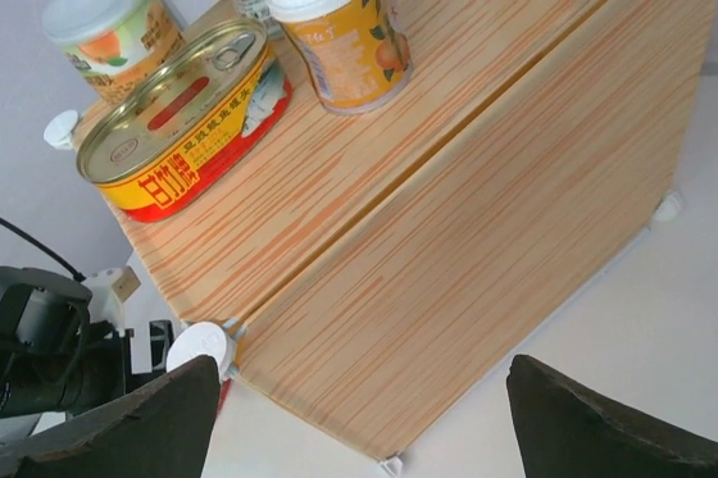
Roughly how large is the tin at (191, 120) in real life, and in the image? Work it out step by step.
Actual span ≈ 13.8 cm
Opposite edges: (105, 198), (272, 48)
Span in the image = √((272 - 105)² + (198 - 48)²) = 224 px
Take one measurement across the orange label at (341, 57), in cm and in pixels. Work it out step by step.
Actual span ≈ 5.6 cm
Opposite edges: (310, 72), (399, 32)
Span in the image = √((399 - 310)² + (72 - 32)²) = 98 px
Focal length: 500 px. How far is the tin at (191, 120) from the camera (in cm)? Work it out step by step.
Depth = focal length · actual span / span in the image = 500 · 13.8 / 224 = 30.8 cm
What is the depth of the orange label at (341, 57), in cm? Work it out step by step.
Depth = focal length · actual span / span in the image = 500 · 5.6 / 98 = 28.6 cm
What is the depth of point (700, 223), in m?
0.515
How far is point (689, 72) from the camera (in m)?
0.380
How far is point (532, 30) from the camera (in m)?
0.284
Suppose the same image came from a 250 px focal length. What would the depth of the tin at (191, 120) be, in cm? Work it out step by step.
Depth = focal length · actual span / span in the image = 250 · 13.8 / 224 = 15.4 cm
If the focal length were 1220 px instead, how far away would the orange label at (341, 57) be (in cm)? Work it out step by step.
Depth = focal length · actual span / span in the image = 1220 · 5.6 / 98 = 69.7 cm
